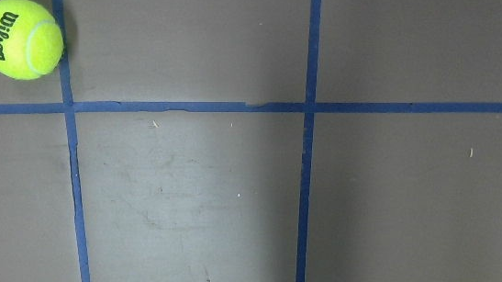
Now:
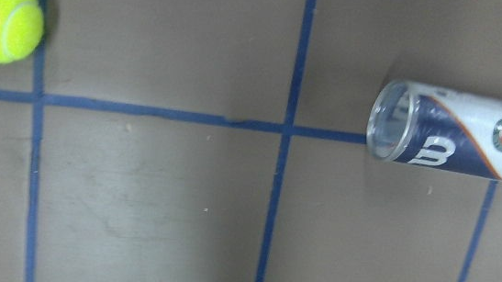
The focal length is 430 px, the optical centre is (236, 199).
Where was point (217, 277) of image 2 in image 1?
[258, 261]
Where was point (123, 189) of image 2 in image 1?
[157, 184]
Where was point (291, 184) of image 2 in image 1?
[321, 160]
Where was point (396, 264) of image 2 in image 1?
[445, 232]
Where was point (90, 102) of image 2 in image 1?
[116, 105]
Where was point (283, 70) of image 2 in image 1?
[298, 46]
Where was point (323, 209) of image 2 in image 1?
[358, 183]
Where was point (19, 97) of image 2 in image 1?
[54, 109]
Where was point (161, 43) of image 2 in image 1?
[174, 38]
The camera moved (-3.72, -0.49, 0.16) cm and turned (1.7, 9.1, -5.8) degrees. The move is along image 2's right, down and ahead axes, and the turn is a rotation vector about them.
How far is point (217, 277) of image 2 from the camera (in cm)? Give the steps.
Same point in image 1: (258, 261)
Lens distortion: small
With the camera's turn undone = (258, 261) rotated by (-1.7, -9.1, 5.8) degrees = (182, 273)
Shift in x = 182 - 217 = -35 px
Pixels from centre = 182 - 236 = -54 px
Depth = (focal length × move right - pixels from centre × move ahead) / shift = (430 × (-3.72) - (-54) × 0.16) / (-35) = (-1599.6 - (-8.64)) / (-35) = -1590.96 / (-35) = 45.5 cm
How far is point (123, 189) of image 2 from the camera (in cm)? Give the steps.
Same point in image 1: (157, 184)
Lens distortion: small
With the camera's turn undone = (157, 184) rotated by (-1.7, -9.1, 5.8) degrees = (85, 185)
Shift in x = 85 - 123 = -38 px
Pixels from centre = 85 - 236 = -151 px
Depth = (focal length × move right - pixels from centre × move ahead) / shift = (430 × (-3.72) - (-151) × 0.16) / (-38) = (-1599.6 - (-24.16)) / (-38) = -1575.44 / (-38) = 41.5 cm
